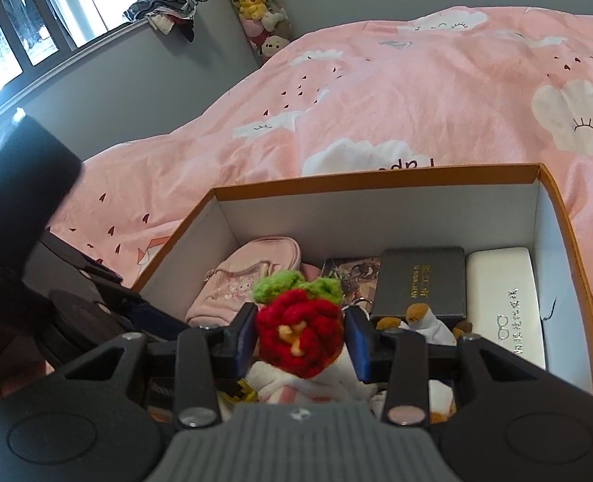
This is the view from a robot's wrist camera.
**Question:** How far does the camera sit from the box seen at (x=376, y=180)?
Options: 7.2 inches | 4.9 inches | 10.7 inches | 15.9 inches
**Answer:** 10.7 inches

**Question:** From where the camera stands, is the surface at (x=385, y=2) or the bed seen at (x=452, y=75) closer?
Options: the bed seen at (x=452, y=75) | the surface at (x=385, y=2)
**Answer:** the bed seen at (x=452, y=75)

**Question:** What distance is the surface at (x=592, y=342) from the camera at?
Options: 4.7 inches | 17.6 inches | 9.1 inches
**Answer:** 4.7 inches

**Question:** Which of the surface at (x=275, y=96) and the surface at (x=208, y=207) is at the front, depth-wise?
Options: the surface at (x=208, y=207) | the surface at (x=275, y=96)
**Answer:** the surface at (x=208, y=207)

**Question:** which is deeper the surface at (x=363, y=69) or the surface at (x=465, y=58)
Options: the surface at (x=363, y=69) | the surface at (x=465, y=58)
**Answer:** the surface at (x=363, y=69)

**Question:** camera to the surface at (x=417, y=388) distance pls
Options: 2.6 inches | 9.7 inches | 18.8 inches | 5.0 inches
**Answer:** 2.6 inches

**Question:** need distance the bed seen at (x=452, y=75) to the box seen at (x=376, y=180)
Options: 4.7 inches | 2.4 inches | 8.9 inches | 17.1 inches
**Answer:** 8.9 inches

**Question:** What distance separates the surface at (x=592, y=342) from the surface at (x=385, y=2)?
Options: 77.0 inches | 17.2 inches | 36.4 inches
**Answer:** 77.0 inches

